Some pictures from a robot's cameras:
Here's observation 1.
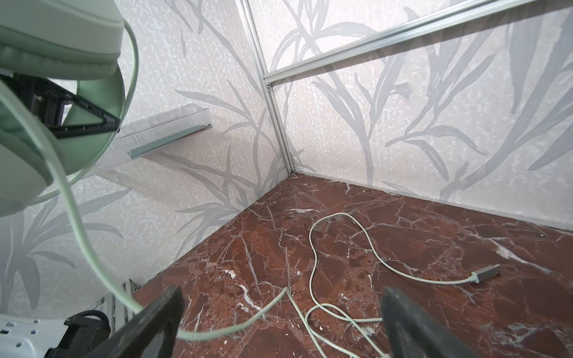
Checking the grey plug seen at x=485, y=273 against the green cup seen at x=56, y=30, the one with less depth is the green cup.
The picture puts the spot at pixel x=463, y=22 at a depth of 0.352 m.
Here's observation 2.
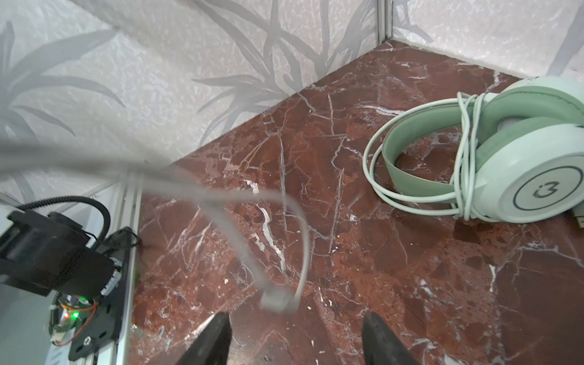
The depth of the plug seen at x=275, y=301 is 0.281 m.
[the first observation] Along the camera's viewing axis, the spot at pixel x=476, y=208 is 0.489 m out.
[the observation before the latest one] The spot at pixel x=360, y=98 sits 0.588 m from the camera.
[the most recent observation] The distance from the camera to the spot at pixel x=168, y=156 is 0.637 m.
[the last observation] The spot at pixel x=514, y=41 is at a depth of 0.406 m.
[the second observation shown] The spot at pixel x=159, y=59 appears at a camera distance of 0.515 m.
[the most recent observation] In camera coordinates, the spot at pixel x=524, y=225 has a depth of 0.248 m.
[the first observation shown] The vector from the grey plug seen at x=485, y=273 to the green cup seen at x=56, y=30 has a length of 0.599 m.
